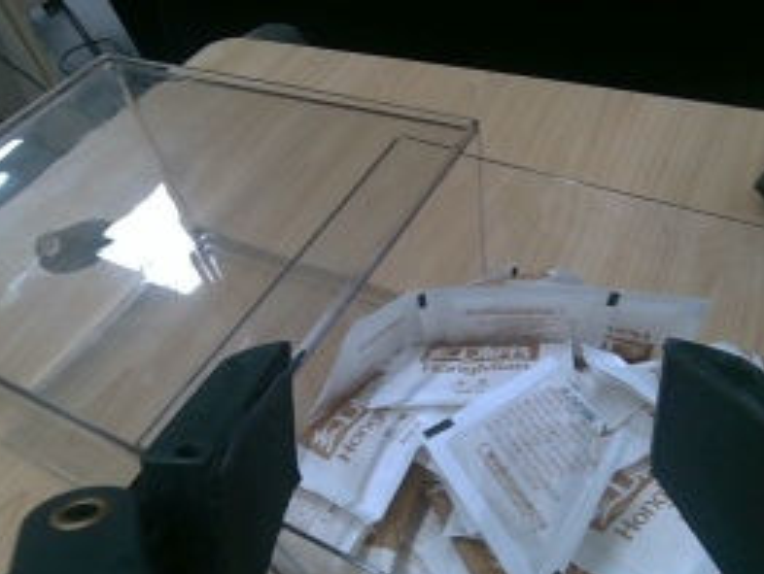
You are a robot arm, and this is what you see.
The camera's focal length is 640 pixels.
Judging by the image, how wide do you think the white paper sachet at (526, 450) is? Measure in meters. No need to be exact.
Approx. 0.05 meters
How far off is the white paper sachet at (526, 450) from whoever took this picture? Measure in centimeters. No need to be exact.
Approx. 18 centimeters
